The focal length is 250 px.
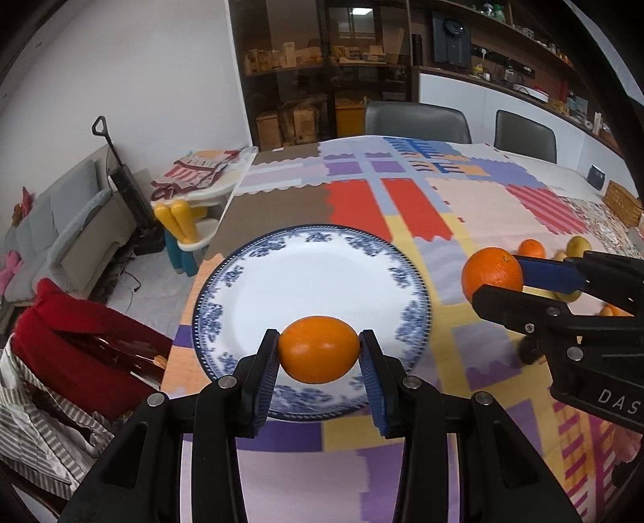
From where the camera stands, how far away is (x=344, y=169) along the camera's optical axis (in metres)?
0.444

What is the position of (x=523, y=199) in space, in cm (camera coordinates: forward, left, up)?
(35.1, -40.6, 14.8)

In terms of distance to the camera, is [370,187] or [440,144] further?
[440,144]

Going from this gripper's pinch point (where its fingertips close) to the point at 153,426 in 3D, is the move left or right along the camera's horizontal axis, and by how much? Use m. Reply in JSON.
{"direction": "left", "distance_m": 0.049}

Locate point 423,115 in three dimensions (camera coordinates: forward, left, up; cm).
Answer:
(58.7, -31.3, 47.6)

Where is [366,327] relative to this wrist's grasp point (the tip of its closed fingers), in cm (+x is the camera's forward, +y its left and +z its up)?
(7.2, -4.0, -1.1)

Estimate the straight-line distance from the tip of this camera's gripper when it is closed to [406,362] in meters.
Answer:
0.080

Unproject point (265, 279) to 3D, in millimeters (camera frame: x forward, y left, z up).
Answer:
(251, 56, -5)

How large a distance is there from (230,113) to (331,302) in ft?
5.011

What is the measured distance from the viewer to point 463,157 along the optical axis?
499 millimetres

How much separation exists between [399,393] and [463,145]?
0.768 meters

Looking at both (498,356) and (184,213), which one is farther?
(184,213)

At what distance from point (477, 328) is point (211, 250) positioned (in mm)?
315

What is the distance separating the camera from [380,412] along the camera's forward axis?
0.074 metres

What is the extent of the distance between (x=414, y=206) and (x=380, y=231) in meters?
0.087

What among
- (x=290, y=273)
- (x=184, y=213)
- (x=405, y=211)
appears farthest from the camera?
(x=184, y=213)

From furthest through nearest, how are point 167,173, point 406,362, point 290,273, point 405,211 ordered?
point 167,173 → point 405,211 → point 290,273 → point 406,362

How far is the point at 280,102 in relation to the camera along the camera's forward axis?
1.074 meters

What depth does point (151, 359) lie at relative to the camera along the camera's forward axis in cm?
23.4

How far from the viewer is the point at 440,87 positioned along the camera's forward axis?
81.1 centimetres

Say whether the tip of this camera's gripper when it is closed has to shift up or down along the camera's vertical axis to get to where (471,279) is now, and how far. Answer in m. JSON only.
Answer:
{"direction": "up", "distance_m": 0.032}

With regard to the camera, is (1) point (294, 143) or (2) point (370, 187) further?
(1) point (294, 143)

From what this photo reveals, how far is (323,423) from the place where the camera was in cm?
15.5

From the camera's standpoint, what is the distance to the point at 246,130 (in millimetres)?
1072

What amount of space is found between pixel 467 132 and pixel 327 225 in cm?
69.1

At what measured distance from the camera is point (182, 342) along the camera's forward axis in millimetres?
202

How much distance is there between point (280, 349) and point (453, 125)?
2.702ft
